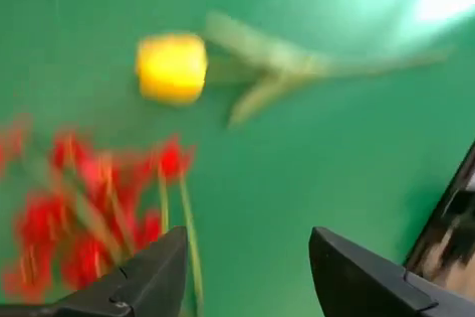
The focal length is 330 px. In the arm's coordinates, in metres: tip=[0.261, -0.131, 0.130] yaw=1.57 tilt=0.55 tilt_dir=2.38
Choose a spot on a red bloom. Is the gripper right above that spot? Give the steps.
Red bloom: pixel (176, 159)
Where the gripper would land: (147, 217)
Offset right in the image ~ 0.022 m
Offset up in the image ~ 0.044 m
Image right, in the arm's axes = (cos(yaw), sin(yaw)) = (cos(1.57), sin(1.57)) = (0.001, 1.000)
Image up, in the arm's axes = (-sin(yaw), cos(yaw)) = (-1.000, 0.001)
Move = offset right * image right + offset up * image up = 0.022 * (0.001, 1.000) + 0.044 * (-1.000, 0.001) = (-0.044, 0.022) m
Target = tip + move = (0.261, -0.131) + (-0.044, 0.022) = (0.217, -0.109) m
Distance to move = sqrt((-0.044)**2 + 0.022**2) = 0.049 m
Lined up (within 0.02 m)? 0.049 >= 0.02, so no
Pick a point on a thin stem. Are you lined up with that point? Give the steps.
Thin stem: pixel (196, 262)
Where the gripper would land: (147, 217)
Offset right in the image ~ 0.039 m
Offset up in the image ~ -0.036 m
Image right, in the arm's axes = (cos(yaw), sin(yaw)) = (cos(1.57), sin(1.57)) = (0.001, 1.000)
Image up, in the arm's axes = (-sin(yaw), cos(yaw)) = (-1.000, 0.001)
Move = offset right * image right + offset up * image up = 0.039 * (0.001, 1.000) + (-0.036) * (-1.000, 0.001) = (0.036, 0.039) m
Target = tip + move = (0.261, -0.131) + (0.036, 0.039) = (0.297, -0.092) m
Distance to move = sqrt(0.036**2 + 0.039**2) = 0.053 m
Lined up (within 0.02 m)? 0.053 >= 0.02, so no
